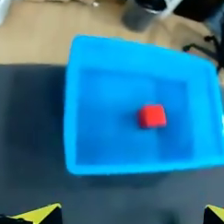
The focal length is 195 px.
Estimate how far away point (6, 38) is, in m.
0.902
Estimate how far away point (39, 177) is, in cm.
23.5
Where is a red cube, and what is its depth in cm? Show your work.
Position in the image: (151, 116)
Opposite edges: (137, 117), (165, 115)
Size in pixels = sqrt((165 - 137)**2 + (117 - 115)**2) = 28 px
Actual size ~ 4.1 cm
Distance from the camera = focal length * actual size / size in pixels = 195 * 4.1 / 28 = 28.6 cm
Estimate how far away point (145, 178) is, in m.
0.292
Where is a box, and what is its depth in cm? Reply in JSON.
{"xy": [83, 133], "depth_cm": 26.7}
